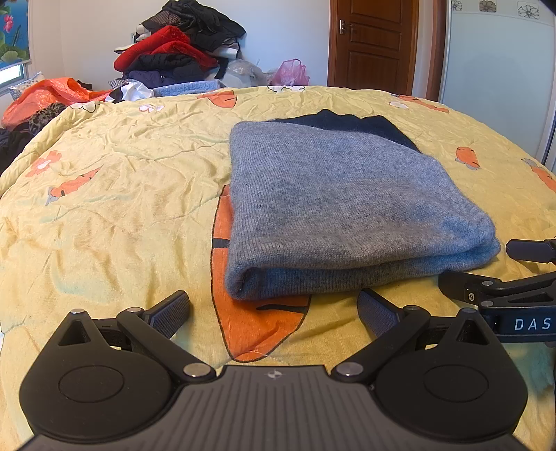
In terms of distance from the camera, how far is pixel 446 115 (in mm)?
586

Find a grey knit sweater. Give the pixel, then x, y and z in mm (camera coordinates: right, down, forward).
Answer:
(334, 205), at (45, -22, 186)

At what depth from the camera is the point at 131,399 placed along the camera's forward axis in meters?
0.04

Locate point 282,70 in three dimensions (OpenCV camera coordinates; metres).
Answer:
(0.087, -1.316, 1.794)

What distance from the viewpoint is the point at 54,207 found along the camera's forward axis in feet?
0.77

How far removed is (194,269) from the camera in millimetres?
180

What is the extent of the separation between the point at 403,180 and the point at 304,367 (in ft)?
0.66

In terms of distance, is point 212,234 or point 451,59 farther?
point 451,59

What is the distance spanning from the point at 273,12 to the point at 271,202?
2.49 meters

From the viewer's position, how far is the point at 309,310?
15.6 cm

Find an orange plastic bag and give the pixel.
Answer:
(45, 95)

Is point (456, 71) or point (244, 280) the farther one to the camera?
point (456, 71)

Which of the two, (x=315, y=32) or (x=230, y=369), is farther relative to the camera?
(x=315, y=32)

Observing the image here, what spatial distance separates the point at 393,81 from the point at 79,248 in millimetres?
2974

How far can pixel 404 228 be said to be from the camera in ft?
0.55

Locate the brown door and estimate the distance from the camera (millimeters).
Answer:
(374,43), 1930 millimeters

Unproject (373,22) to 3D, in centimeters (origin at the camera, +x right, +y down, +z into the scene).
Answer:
(99.4, -208.5, 177.8)

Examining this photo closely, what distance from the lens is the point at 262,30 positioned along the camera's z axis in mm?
1805

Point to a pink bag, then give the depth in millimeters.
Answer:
(290, 73), 1779 millimeters

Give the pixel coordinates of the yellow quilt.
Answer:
(115, 194)

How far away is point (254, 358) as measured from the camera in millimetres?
133

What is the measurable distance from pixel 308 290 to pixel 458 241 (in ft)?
0.40
